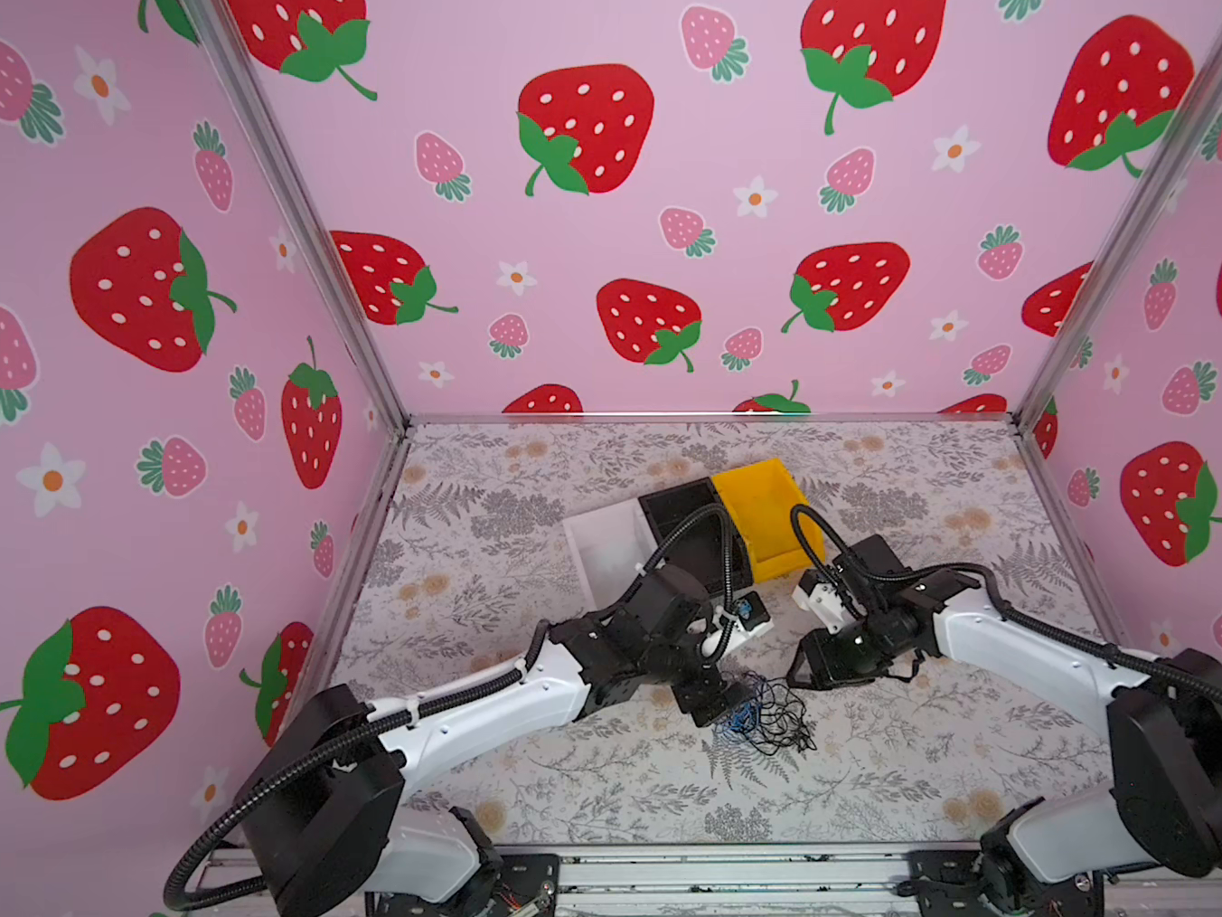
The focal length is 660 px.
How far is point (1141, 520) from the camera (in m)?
0.968
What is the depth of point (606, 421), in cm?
123.1
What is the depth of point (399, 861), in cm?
52.8
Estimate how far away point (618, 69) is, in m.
0.833
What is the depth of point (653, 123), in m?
0.874
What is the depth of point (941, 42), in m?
0.803
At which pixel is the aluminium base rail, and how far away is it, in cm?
(741, 912), 74.1 cm
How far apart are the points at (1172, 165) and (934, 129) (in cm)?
32.1
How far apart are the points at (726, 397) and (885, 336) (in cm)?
30.1
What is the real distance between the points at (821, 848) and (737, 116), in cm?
92.6
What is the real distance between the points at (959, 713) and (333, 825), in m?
0.765
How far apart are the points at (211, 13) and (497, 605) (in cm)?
79.8
